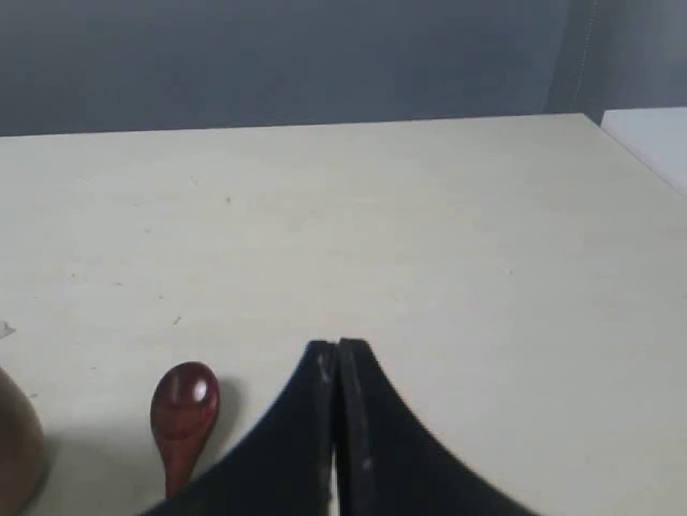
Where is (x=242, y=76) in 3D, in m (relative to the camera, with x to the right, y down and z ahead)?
(-0.170, -0.270, 0.900)

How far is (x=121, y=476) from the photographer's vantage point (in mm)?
286

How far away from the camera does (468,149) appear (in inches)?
23.63

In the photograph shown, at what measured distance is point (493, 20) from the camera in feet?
2.85

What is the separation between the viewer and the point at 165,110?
0.93m

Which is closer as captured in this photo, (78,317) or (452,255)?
(78,317)

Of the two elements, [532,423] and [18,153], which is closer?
[532,423]

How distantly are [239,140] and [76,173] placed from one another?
180 millimetres

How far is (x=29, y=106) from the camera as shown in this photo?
2.975ft

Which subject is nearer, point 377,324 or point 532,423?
point 532,423

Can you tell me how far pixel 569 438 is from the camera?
0.990 ft

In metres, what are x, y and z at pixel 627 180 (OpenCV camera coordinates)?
(0.286, -0.056, 0.536)

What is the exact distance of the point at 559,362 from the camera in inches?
13.63

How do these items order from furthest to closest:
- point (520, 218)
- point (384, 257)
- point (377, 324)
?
point (520, 218) → point (384, 257) → point (377, 324)

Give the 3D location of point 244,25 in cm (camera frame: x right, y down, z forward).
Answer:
(-15.7, -33.7, 85.3)

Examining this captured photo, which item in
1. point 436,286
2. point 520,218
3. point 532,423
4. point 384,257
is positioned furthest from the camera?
point 520,218

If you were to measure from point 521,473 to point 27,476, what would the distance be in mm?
250

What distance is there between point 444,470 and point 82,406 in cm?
31.5

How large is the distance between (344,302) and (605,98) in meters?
0.80

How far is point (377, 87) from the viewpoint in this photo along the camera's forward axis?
0.92 metres

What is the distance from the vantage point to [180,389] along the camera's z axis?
1.017 feet

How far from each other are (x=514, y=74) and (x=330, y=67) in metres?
0.32

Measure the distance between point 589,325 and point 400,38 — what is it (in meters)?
0.64
